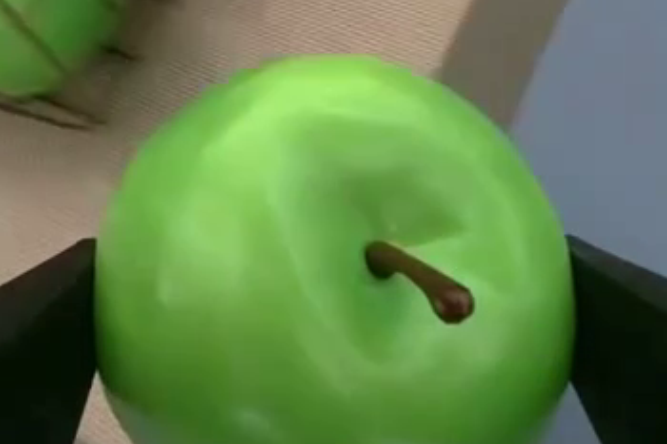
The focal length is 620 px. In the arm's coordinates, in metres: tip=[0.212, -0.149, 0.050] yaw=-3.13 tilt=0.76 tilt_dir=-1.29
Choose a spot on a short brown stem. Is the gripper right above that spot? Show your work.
Short brown stem: at (387, 263)
Going straight down, the gripper lands at: (321, 260)
Gap right in the image ≈ 0.013 m
Gap up in the image ≈ -0.007 m
Image right, in the arm's axes = (cos(yaw), sin(yaw)) = (cos(-3.13), sin(-3.13)) = (-1.000, -0.012)
Image up, in the arm's axes = (-sin(yaw), cos(yaw)) = (0.012, -1.000)
Move = gap right × image right + gap up × image up = 0.013 × (-1.000, -0.012) + (-0.007) × (0.012, -1.000) = (-0.013, 0.007) m
Goal = tip + move = (0.212, -0.149) + (-0.013, 0.007) = (0.199, -0.142) m
Distance to move = √((-0.013)² + 0.007²) = 0.015 m
Lined up (within 0.02 m)? 0.015 < 0.02, so yes
